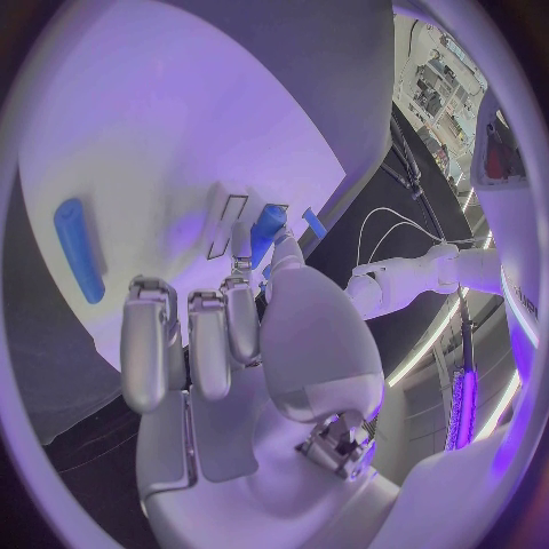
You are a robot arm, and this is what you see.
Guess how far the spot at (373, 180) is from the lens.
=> Roughly 53.8 cm.
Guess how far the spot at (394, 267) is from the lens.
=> Roughly 30.0 cm.
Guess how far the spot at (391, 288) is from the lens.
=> Roughly 28.9 cm.
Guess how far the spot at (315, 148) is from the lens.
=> Roughly 13.7 cm.
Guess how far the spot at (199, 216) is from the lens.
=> Roughly 10.2 cm.
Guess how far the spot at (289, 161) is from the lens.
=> Roughly 12.8 cm.
